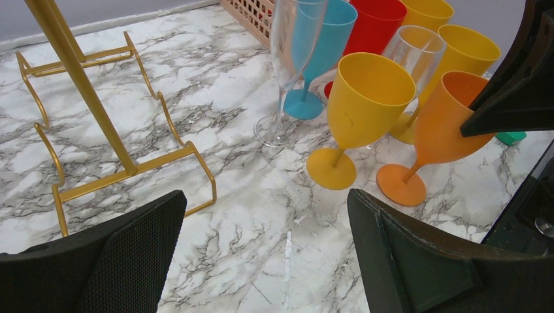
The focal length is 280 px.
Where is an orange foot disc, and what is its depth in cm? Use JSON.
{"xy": [406, 193], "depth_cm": 40.7}
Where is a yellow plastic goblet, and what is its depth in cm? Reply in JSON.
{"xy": [368, 122], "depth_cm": 28.5}
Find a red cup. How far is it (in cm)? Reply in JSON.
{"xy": [379, 30], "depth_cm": 38.7}
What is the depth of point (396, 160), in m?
0.45
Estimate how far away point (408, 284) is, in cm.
8.2
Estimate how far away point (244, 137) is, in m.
0.43
